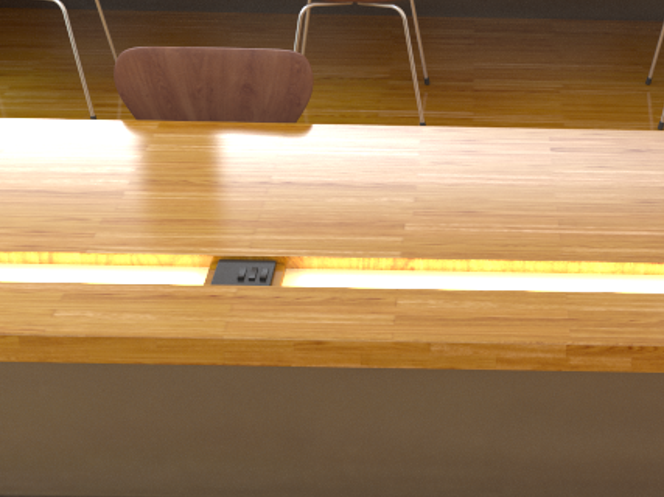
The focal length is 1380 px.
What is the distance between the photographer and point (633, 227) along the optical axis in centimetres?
224

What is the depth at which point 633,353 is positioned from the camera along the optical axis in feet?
6.36

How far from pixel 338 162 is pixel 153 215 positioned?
14.1 inches

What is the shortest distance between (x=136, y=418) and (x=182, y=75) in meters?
0.91

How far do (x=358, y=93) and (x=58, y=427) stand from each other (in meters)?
2.41

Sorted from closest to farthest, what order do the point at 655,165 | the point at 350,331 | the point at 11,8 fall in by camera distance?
the point at 350,331 → the point at 655,165 → the point at 11,8

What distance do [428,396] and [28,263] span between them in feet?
2.23

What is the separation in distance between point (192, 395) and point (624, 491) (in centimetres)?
67

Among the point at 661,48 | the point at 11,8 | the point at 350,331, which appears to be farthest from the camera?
the point at 11,8

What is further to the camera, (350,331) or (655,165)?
(655,165)

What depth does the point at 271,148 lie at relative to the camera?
2548 millimetres

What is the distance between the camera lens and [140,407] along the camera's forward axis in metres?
2.07

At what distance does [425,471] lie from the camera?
2085 millimetres

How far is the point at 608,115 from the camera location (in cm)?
415

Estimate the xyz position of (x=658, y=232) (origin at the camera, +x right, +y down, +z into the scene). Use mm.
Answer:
(535, -27, 2221)

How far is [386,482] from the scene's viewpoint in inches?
82.8

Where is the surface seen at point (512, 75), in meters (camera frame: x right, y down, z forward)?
(0.59, -0.57, 4.46)

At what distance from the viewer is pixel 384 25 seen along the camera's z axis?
16.1 feet

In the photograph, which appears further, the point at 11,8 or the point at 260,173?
the point at 11,8

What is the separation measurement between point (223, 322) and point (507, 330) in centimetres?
41

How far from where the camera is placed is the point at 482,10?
4939 mm

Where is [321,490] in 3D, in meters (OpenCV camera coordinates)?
(-0.02, 0.37, 2.12)

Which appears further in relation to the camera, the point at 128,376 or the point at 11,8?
the point at 11,8
